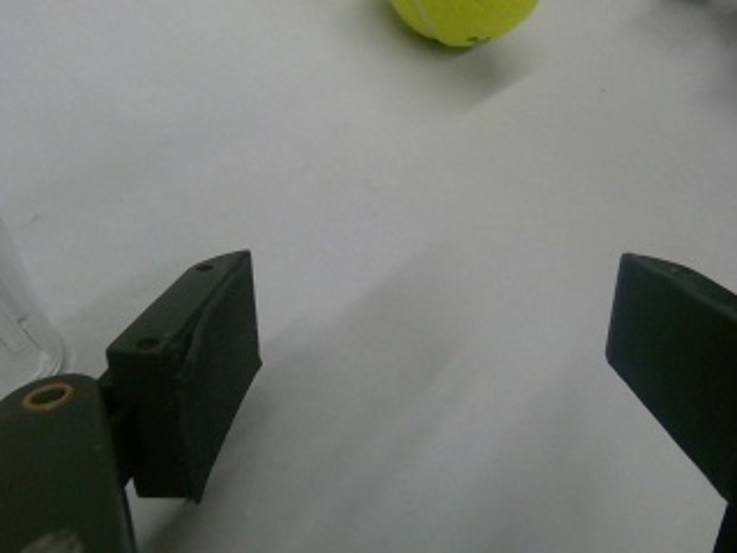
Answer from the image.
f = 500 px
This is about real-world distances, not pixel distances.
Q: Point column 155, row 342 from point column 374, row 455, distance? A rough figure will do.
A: The straight-line distance between point column 155, row 342 and point column 374, row 455 is 7 cm.
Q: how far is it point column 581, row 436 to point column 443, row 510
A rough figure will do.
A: Measured point to point, point column 581, row 436 and point column 443, row 510 are 5 cm apart.
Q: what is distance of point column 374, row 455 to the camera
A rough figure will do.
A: In camera coordinates, point column 374, row 455 has a depth of 12 cm.
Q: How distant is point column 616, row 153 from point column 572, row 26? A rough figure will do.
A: The 3D distance between point column 572, row 26 and point column 616, row 153 comes to 9 cm.
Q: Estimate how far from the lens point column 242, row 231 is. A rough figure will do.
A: Point column 242, row 231 is at a depth of 14 cm.
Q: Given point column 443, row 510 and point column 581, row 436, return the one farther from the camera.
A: In this photo, of point column 443, row 510 and point column 581, row 436, the more distant one is point column 581, row 436.
